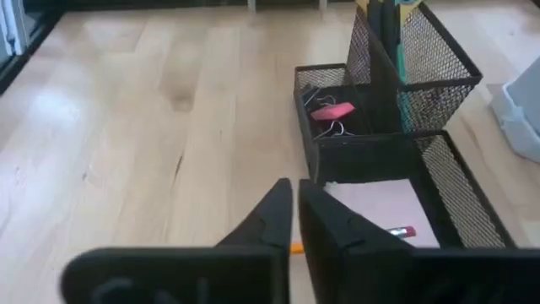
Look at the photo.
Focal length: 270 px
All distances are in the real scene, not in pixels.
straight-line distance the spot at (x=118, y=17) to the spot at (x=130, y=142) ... 10.6 inches.
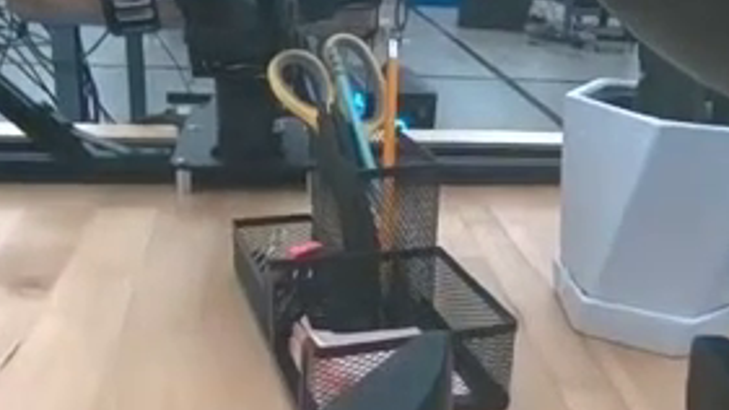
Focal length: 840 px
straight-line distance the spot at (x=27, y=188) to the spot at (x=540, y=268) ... 16.9 inches.
